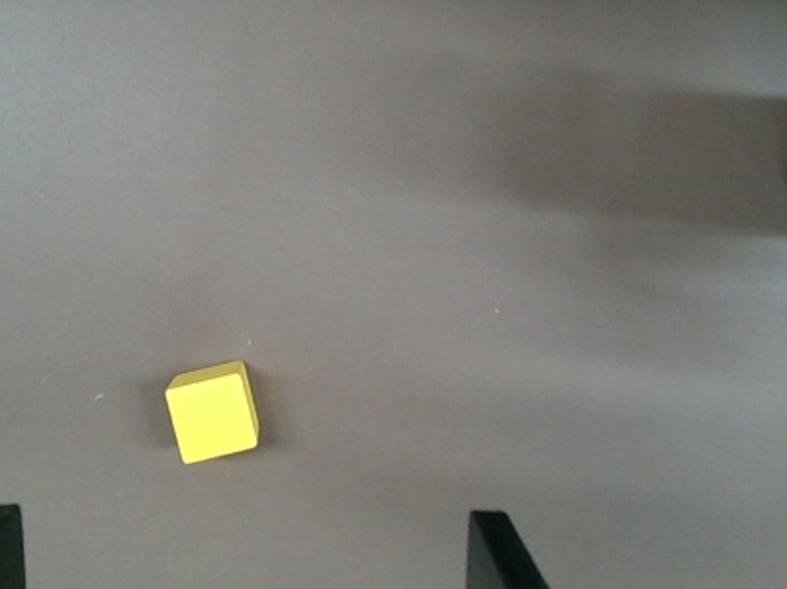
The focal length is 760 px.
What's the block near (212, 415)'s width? 5.5 cm
